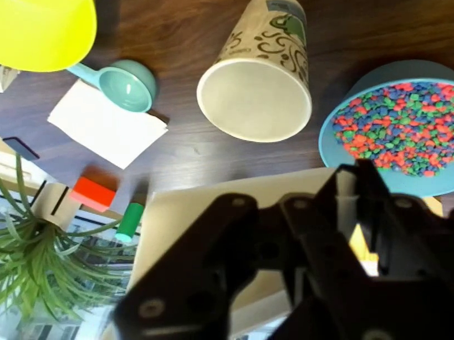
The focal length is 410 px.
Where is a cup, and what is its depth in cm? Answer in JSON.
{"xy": [272, 41], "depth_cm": 30.2}
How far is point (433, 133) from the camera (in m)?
0.421
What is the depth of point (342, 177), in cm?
14.9
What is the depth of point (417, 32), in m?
0.372
